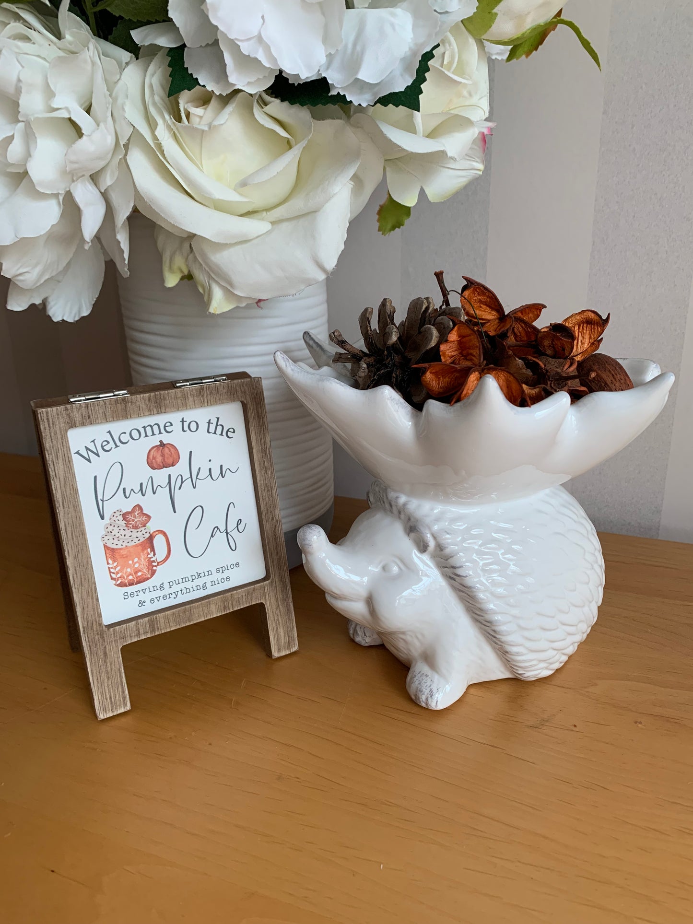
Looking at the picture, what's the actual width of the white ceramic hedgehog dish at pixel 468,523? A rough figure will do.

0.17 meters

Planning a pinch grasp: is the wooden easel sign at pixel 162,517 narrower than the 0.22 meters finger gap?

yes

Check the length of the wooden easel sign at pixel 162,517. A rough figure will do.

0.15 meters

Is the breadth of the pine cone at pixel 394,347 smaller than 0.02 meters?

no

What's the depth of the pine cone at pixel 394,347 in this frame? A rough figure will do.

0.43 meters

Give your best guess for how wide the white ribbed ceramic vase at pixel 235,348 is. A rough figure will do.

0.10 meters

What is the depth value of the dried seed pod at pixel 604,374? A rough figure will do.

0.41 meters

